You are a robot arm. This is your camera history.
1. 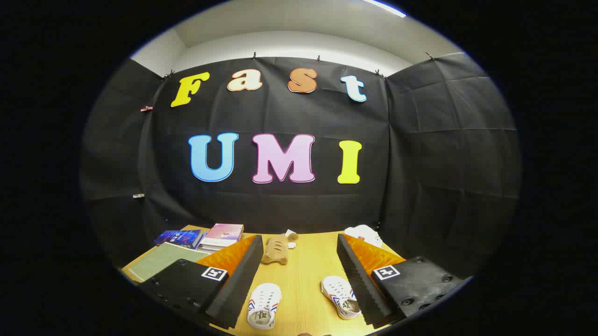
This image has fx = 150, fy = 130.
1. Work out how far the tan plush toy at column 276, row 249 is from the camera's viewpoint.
0.544 metres.
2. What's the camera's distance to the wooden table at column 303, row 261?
0.535 metres.
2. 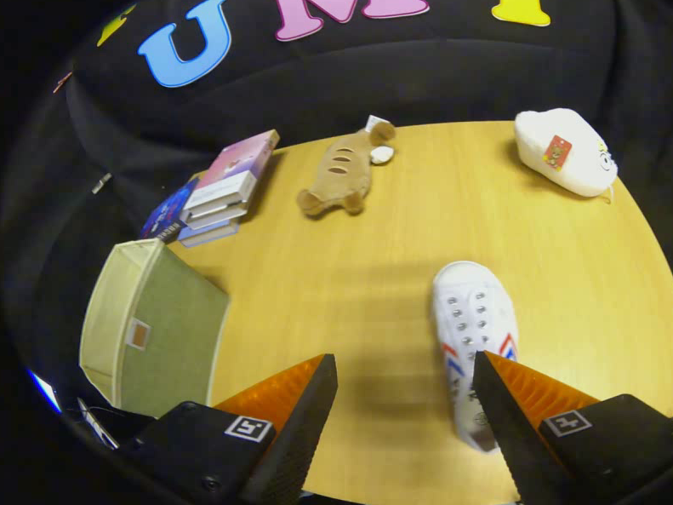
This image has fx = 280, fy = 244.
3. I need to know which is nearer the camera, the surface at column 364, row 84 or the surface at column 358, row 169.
The surface at column 358, row 169.
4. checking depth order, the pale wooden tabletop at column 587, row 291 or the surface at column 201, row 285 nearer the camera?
The pale wooden tabletop at column 587, row 291.
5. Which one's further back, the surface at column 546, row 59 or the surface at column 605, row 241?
The surface at column 546, row 59.
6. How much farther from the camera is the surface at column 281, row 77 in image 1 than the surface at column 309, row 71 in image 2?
0.270 metres.
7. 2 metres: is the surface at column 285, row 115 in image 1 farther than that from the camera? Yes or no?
No.
